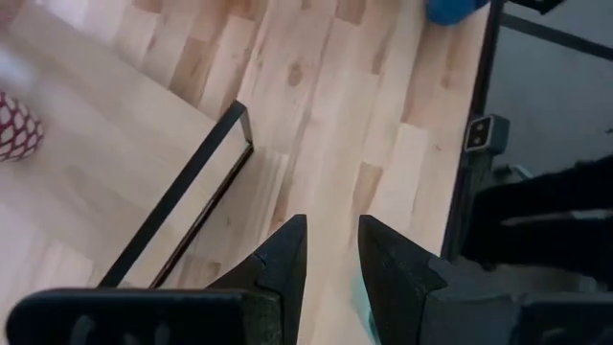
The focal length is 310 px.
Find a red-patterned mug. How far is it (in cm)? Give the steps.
Pixel: (22, 133)
Endpoints: (22, 102), (22, 158)
Apparent size = 158 - 102 = 56 px
True size ~ 5.8 cm
Distance from the camera = focal length * true size / apparent size = 310 * 5.8 / 56 = 32.1 cm
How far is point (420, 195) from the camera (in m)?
0.418
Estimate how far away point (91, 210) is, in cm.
33.1
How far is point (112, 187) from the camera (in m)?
0.337
